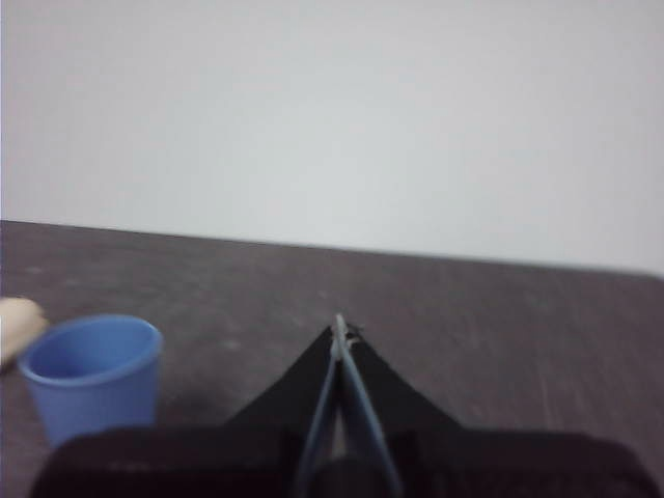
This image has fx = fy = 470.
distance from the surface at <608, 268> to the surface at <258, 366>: 60 cm
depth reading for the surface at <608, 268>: 77 cm
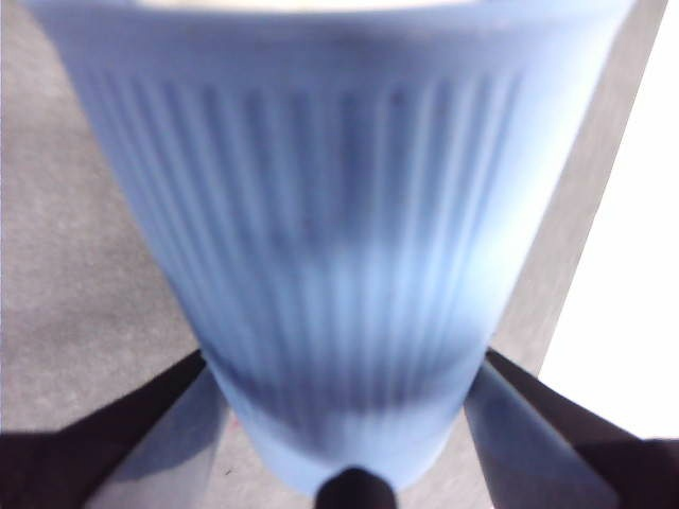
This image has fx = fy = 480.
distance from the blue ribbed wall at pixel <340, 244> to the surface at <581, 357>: 69 cm
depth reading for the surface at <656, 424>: 59 cm
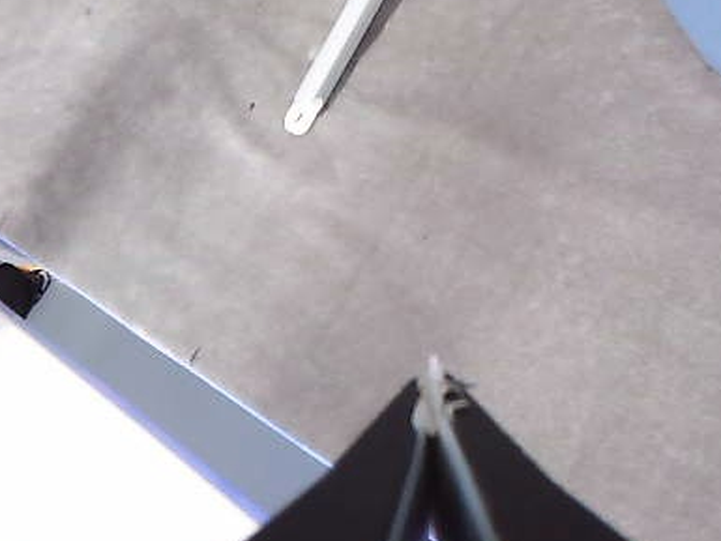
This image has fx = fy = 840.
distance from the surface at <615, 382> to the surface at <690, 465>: 4 cm
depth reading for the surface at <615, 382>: 35 cm
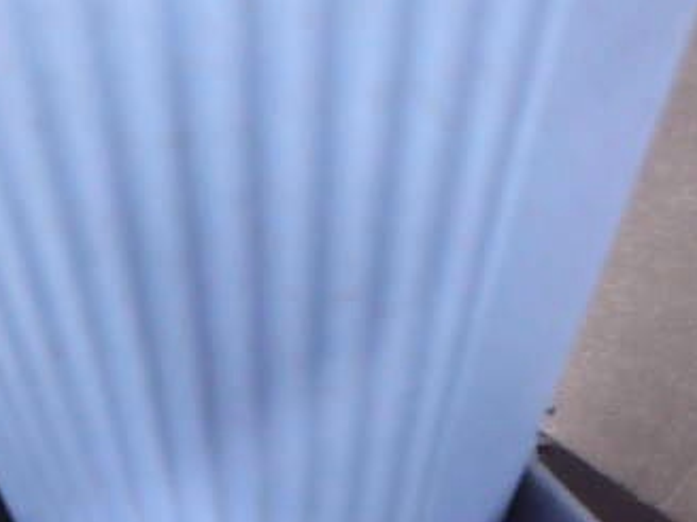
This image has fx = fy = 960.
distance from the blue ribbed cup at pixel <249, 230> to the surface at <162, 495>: 3 cm
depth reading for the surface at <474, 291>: 7 cm
